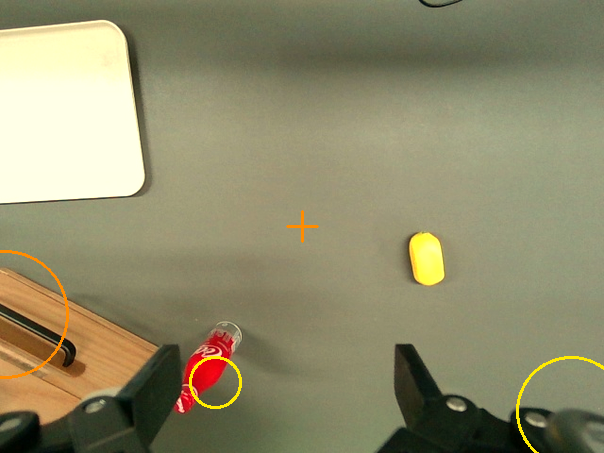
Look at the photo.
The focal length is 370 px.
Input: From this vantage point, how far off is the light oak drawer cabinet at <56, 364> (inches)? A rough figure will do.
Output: The camera is 20 in from the light oak drawer cabinet at <56, 364>.
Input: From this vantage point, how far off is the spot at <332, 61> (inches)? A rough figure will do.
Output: It's roughly 21 in from the lens.
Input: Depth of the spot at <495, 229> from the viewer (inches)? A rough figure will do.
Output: Maybe 22 in.
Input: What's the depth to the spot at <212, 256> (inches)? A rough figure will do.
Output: It's 24 in away.
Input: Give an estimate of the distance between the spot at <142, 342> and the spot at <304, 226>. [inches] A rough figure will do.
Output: I'd say 14 in.
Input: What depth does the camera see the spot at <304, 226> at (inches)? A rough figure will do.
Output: Maybe 23 in.
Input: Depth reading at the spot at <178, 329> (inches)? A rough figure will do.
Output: Around 25 in.
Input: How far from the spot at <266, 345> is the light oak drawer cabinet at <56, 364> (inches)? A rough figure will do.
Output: Roughly 12 in in a straight line.
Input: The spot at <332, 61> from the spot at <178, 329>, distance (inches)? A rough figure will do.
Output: That's roughly 20 in.
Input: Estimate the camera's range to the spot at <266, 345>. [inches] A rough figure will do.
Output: Somewhere near 25 in.
